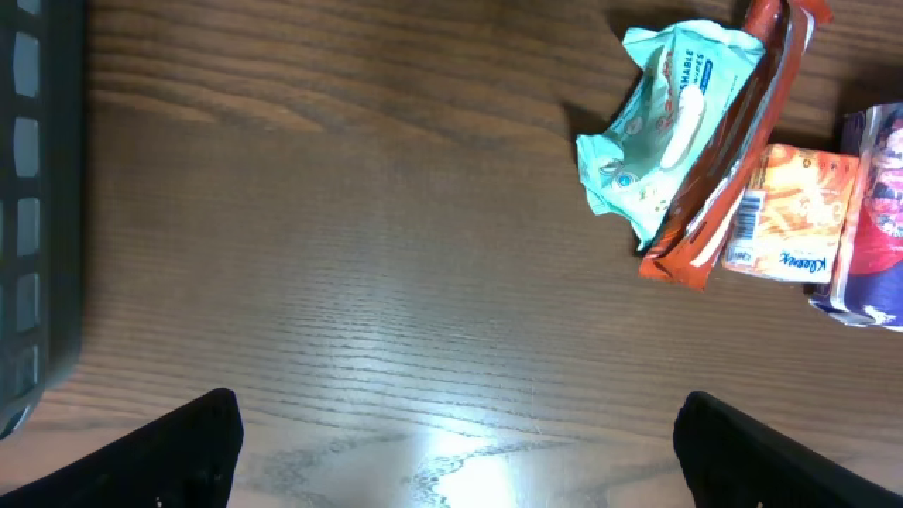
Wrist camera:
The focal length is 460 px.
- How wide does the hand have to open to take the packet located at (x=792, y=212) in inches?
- 2.2 inches
